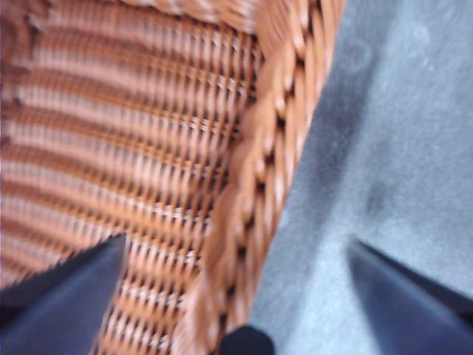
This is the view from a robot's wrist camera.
In the hand cam, gripper up or down to aim squarely at the woven reddish-brown basket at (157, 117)?
Answer: up
With respect to the gripper, is the woven reddish-brown basket located on the left or on the right?
Answer: left
